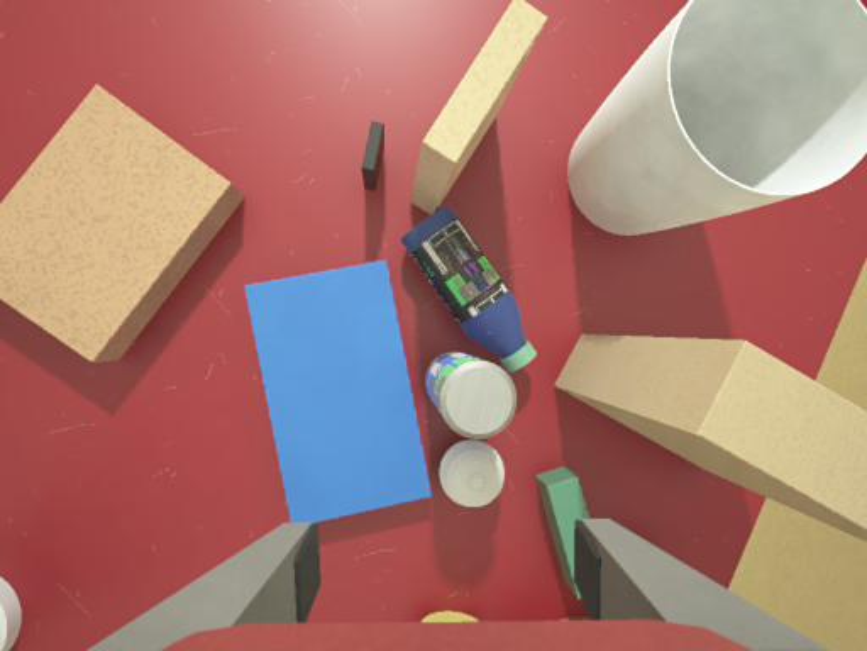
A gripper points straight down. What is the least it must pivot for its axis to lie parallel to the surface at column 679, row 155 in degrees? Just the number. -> 1
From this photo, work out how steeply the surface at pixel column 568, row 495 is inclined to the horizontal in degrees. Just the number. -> 0
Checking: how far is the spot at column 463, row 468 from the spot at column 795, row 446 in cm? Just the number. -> 24
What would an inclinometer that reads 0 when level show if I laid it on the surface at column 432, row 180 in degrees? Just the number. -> 90
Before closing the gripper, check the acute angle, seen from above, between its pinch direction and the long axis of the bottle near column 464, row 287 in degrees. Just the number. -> 56
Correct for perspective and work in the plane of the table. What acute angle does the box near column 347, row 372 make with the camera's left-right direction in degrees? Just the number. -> 79
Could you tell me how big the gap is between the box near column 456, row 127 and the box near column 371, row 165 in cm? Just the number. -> 3
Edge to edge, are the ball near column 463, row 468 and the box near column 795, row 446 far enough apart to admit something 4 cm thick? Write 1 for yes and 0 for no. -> 1
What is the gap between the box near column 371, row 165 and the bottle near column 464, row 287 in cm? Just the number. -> 5
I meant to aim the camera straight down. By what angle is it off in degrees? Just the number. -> 5
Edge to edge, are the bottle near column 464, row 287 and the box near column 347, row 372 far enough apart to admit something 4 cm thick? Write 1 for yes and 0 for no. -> 0
